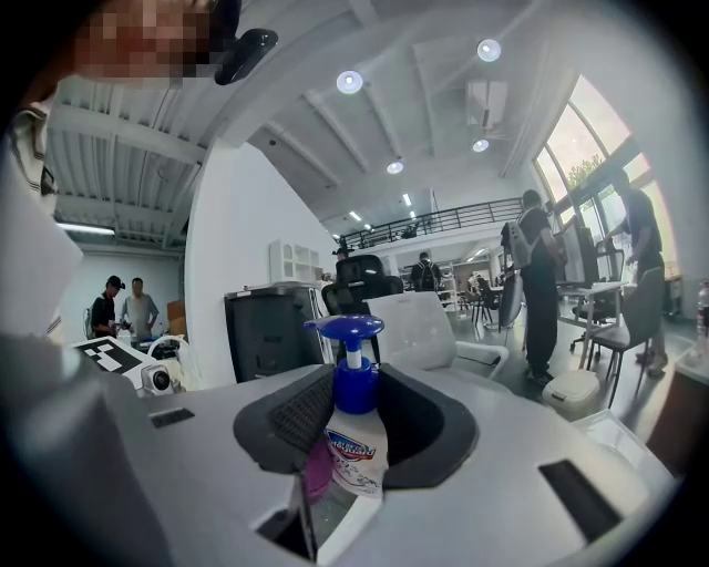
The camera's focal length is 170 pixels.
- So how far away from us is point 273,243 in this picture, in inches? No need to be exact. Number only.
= 92
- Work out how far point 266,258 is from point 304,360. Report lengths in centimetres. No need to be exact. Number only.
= 182
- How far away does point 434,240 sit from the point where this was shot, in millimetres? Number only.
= 5035
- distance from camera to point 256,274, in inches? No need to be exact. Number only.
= 82
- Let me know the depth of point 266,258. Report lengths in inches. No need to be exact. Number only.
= 89
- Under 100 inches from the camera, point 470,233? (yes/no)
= No.
